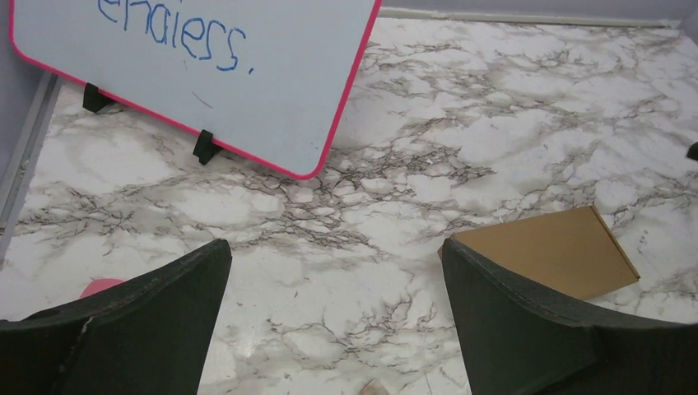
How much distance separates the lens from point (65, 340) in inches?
2.46

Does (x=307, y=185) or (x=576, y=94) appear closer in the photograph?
(x=307, y=185)

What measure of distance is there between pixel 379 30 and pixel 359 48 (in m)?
0.282

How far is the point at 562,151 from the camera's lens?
0.511 meters

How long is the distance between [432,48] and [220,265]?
55.6 cm

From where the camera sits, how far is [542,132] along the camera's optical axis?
1.717ft

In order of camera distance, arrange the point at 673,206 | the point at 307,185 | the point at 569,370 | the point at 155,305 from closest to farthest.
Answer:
the point at 569,370 → the point at 155,305 → the point at 307,185 → the point at 673,206

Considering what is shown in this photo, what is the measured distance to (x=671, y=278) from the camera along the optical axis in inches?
16.96

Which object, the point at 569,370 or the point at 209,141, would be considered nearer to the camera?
the point at 569,370

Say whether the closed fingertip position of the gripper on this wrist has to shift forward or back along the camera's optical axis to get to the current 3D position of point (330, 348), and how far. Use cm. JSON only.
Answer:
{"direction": "forward", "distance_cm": 19.0}

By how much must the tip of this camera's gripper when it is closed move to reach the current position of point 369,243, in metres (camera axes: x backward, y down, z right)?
(-0.249, 0.027, 0.027)

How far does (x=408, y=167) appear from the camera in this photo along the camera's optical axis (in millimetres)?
457

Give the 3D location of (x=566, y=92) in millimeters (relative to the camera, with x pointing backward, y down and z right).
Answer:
(-578, -179, 351)

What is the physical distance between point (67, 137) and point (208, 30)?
0.213 meters

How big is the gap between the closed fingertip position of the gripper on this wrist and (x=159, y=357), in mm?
74

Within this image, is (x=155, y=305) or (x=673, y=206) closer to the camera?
(x=155, y=305)

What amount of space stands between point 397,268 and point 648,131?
1.604 ft

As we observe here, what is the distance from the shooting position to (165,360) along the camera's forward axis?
0.096 metres

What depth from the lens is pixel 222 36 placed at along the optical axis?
14.55 inches

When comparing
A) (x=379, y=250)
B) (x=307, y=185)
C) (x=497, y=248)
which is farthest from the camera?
(x=307, y=185)

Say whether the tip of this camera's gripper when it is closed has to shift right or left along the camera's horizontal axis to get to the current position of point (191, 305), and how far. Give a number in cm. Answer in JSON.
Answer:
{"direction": "left", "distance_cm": 4.3}

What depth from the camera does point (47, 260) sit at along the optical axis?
342 mm

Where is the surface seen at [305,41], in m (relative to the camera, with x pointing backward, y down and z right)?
(-0.351, -0.159, -0.046)

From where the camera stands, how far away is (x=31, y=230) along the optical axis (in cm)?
35.4

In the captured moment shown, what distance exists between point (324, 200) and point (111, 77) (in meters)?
0.286

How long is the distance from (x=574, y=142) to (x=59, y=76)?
71.3cm

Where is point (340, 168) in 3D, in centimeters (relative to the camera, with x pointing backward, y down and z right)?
(-44.3, -4.1, -1.5)
